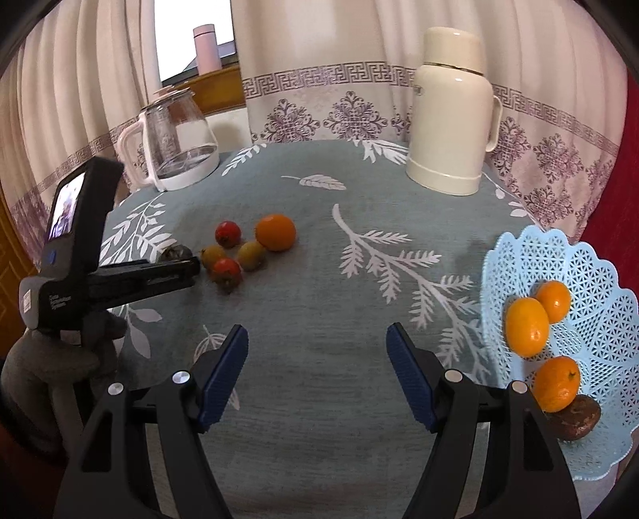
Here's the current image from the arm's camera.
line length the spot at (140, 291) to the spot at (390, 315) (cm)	17.8
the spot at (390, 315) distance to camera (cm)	17.6
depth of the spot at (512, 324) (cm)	12.8
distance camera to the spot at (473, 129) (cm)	24.1
